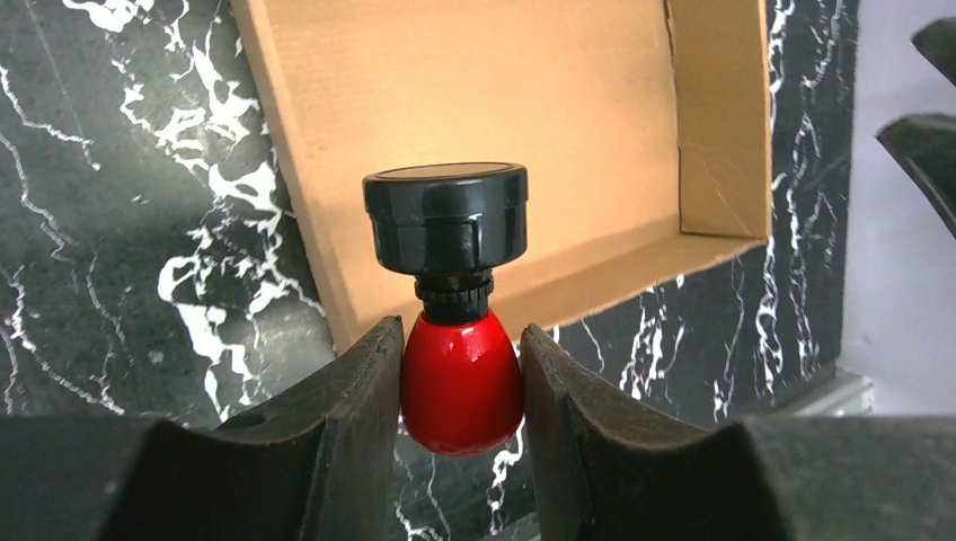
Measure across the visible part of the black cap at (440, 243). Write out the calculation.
Physical size ≈ 3.6 cm
Opposite edges: (375, 247), (526, 240)
Apparent size = √((526 − 375)² + (247 − 240)²) = 151 px
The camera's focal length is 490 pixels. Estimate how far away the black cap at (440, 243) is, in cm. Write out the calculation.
Distance from the camera = focal length × physical size ÷ apparent size = 490 × 3.6 ÷ 151 = 11.7 cm
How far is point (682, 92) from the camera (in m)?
0.32
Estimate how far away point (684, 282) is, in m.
0.36
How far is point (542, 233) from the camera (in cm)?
29.4
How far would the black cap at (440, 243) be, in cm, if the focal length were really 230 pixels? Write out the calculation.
Distance from the camera = focal length × physical size ÷ apparent size = 230 × 3.6 ÷ 151 = 5.5 cm
